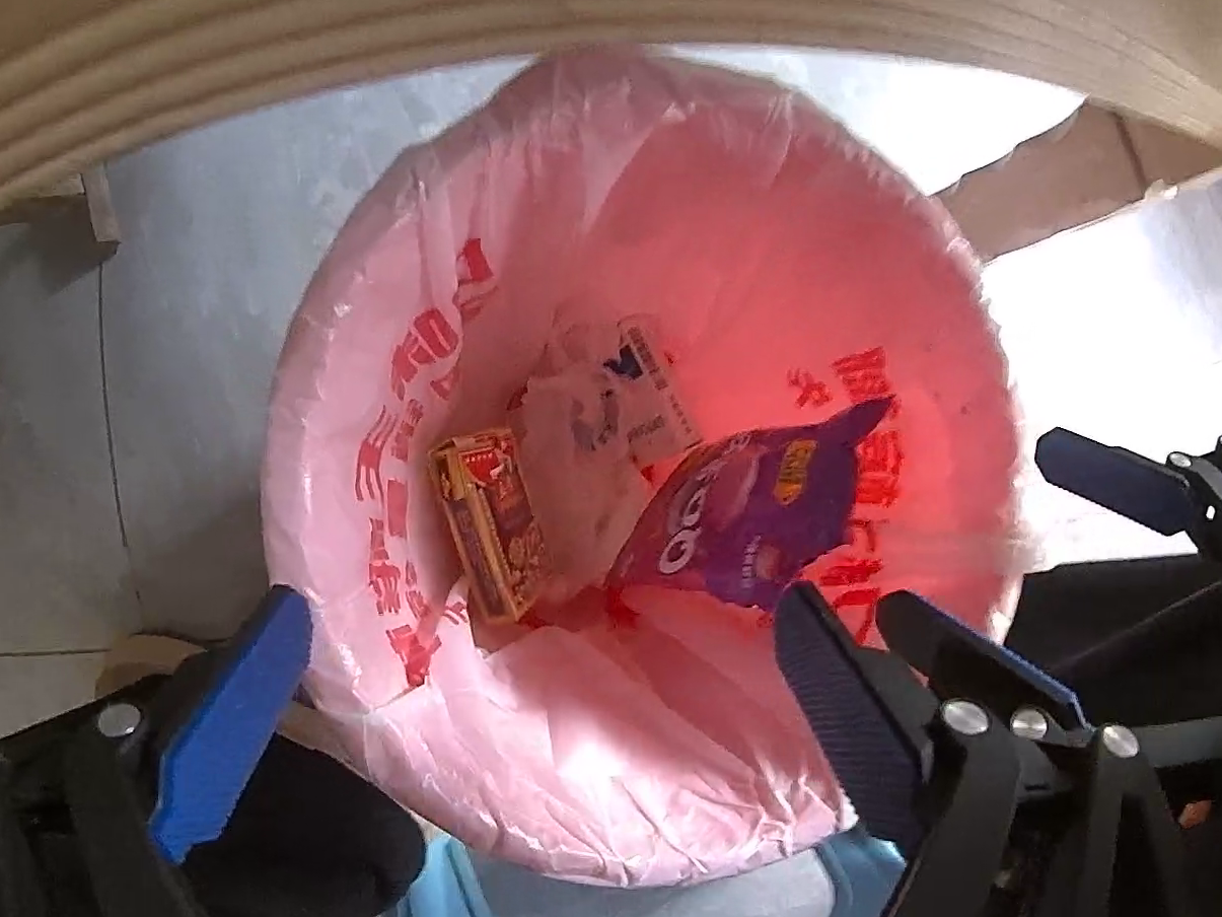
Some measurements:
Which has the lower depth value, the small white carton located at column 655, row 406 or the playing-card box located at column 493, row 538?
playing-card box

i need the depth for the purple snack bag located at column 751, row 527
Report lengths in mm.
254

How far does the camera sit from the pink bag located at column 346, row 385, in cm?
17.1

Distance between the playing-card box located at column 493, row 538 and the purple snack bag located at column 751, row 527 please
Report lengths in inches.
4.7

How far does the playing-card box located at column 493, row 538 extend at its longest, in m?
0.092

